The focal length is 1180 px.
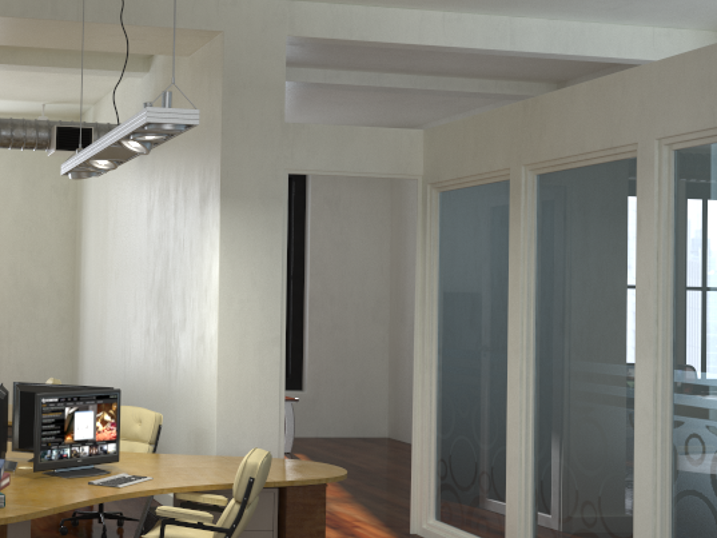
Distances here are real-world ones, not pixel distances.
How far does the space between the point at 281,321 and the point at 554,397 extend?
2335mm

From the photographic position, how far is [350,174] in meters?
10.1

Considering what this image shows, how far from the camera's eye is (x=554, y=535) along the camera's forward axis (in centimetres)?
861

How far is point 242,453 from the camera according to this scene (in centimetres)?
971

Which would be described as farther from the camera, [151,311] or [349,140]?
[151,311]

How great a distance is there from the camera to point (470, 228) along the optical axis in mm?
9794

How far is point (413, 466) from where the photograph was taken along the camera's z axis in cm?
1031

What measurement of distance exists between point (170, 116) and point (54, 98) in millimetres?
8599

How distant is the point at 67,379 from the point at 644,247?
1013 cm

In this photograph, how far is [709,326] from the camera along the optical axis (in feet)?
23.9

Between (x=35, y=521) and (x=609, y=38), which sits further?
(x=609, y=38)

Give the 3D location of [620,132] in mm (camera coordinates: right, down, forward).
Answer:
(1581, -852, 7932)

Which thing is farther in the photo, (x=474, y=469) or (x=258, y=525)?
(x=474, y=469)

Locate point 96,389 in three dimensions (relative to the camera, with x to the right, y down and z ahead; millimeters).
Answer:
(-1828, 854, 8209)

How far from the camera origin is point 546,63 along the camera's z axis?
12.9 m

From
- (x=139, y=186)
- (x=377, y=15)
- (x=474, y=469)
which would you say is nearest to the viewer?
(x=474, y=469)

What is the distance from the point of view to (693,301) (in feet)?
24.3

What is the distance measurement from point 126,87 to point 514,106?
220 inches

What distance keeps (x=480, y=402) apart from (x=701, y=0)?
3.76 m

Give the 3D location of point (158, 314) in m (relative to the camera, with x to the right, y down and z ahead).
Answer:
(-1.95, 0.45, 11.52)

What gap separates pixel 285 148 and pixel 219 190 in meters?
0.66

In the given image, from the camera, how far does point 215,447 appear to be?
379 inches

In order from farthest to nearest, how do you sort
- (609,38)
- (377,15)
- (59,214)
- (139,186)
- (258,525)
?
(59,214) > (139,186) > (609,38) > (377,15) > (258,525)
